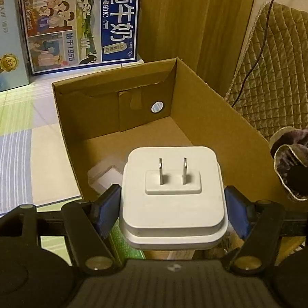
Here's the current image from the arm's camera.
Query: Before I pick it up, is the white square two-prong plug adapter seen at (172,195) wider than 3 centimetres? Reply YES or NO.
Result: YES.
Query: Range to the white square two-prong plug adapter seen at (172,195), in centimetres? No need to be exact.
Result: The camera is 13 centimetres from the white square two-prong plug adapter seen at (172,195).
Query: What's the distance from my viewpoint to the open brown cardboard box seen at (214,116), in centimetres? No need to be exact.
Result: Somewhere near 37 centimetres.
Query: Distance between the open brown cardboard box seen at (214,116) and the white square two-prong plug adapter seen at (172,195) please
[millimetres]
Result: It comes to 256 millimetres.
